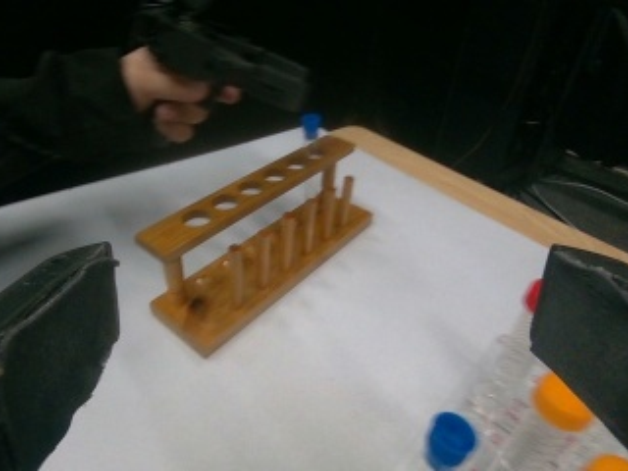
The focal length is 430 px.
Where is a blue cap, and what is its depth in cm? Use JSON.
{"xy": [452, 436], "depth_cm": 15.5}
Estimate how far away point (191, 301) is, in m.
0.347
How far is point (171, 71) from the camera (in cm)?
33.8
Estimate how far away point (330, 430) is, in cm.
27.7
